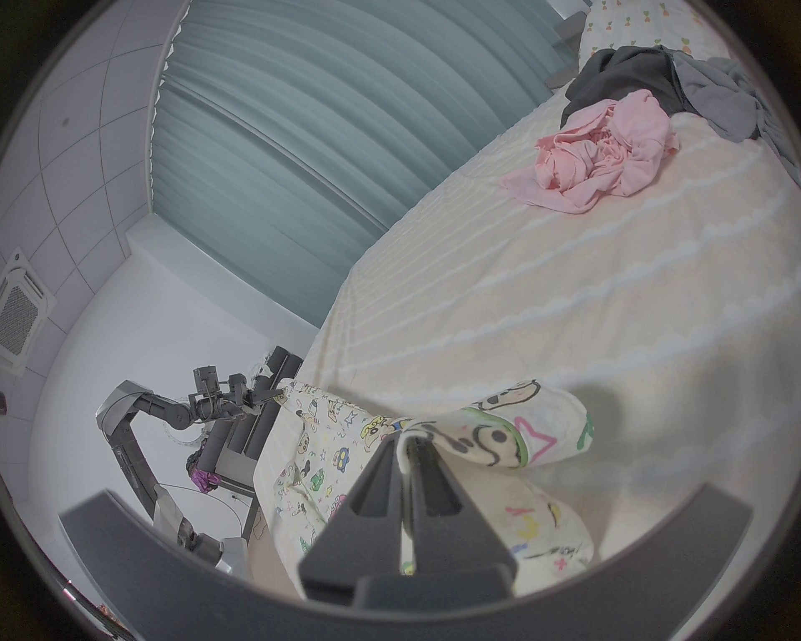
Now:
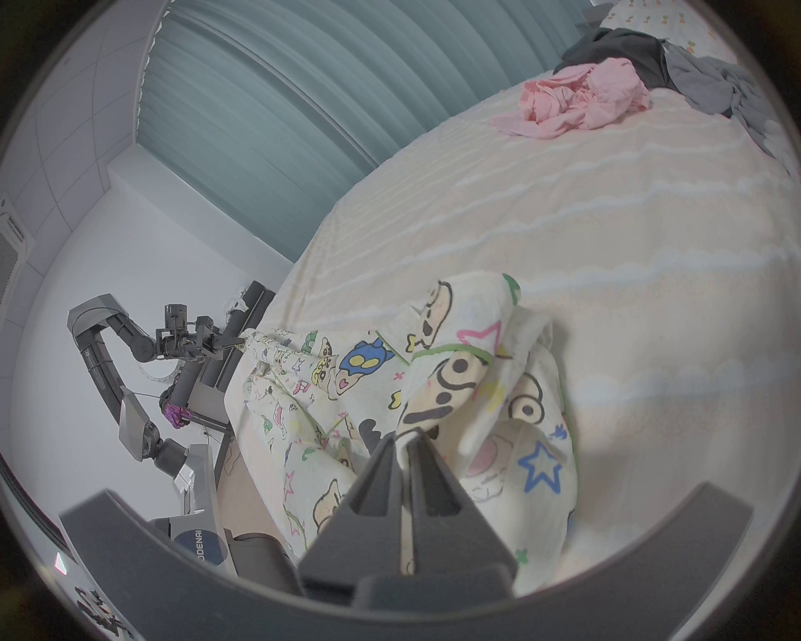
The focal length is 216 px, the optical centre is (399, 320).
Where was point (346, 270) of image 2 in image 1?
[368, 376]
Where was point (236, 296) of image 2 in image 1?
[261, 362]
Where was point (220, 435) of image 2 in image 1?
[249, 499]
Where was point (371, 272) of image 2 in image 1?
[396, 393]
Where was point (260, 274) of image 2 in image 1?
[282, 340]
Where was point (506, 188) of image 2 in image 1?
[544, 301]
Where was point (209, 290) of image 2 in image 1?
[234, 357]
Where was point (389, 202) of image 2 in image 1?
[406, 288]
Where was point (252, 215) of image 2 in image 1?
[271, 284]
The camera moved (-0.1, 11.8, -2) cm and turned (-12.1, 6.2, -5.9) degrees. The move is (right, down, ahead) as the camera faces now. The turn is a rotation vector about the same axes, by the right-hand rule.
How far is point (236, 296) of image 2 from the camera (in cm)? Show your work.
In image 1: (261, 362)
Lens distortion: too large to triangulate
Depth by eye ≈ 199.8 cm
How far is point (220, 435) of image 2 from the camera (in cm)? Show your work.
In image 1: (249, 499)
Lens distortion: too large to triangulate
Depth by eye ≈ 171.7 cm
